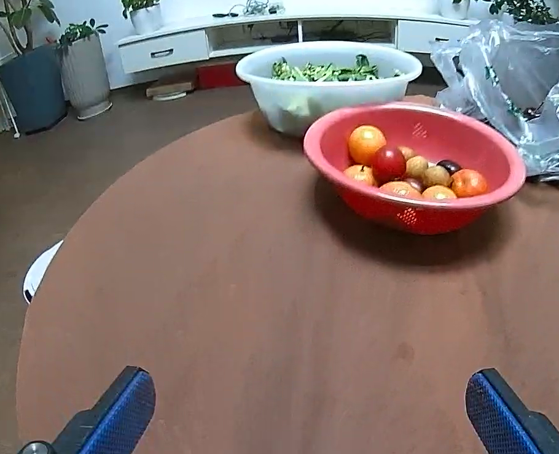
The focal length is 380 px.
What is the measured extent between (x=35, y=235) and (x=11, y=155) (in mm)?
1146

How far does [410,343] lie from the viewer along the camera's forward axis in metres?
0.221

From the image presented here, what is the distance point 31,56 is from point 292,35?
1.552 m

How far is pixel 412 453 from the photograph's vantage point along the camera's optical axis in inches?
6.51

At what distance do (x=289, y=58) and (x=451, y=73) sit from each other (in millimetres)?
243

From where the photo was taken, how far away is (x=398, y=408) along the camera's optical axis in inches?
7.39

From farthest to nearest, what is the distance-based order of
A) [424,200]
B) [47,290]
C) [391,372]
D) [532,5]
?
[532,5]
[47,290]
[424,200]
[391,372]

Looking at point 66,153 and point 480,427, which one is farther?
point 66,153

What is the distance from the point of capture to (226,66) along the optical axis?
2.020m

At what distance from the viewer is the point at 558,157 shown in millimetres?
291

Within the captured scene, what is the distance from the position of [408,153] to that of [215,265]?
21.8 cm

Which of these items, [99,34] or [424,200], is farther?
[99,34]

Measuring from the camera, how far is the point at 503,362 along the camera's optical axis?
19.9cm

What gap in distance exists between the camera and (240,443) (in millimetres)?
182

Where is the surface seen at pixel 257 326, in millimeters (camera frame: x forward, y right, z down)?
(245, -15, 65)

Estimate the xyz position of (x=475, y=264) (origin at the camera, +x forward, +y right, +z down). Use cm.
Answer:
(26.9, 15.3, 2.7)

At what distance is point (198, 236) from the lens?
0.327 metres

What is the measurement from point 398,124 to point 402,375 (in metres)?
0.274

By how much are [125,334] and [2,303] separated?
1.093 meters

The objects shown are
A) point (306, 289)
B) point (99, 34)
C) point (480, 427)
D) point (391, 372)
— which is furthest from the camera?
point (99, 34)

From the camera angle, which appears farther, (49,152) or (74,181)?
(49,152)

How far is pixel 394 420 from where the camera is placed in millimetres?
182

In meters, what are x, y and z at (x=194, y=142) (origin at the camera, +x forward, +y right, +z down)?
(0.482, -0.112, -0.112)
